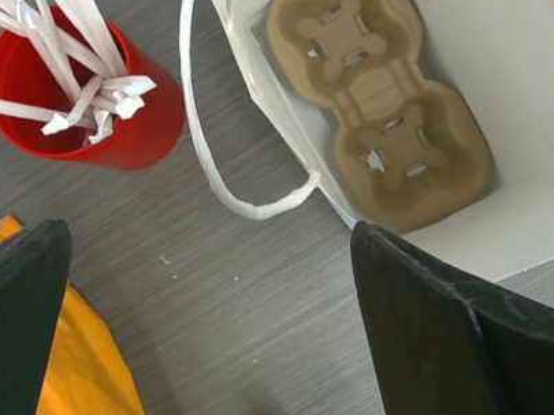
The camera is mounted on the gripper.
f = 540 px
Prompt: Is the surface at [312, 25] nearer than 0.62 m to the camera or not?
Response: Yes

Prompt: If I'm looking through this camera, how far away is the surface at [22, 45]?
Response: Roughly 0.360 m

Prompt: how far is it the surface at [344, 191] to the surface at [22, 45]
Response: Roughly 0.282 m

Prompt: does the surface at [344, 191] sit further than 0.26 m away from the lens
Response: Yes

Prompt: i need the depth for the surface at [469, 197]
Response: Roughly 0.426 m

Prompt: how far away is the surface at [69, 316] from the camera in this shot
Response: Roughly 0.455 m

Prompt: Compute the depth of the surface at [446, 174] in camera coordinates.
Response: Roughly 0.437 m

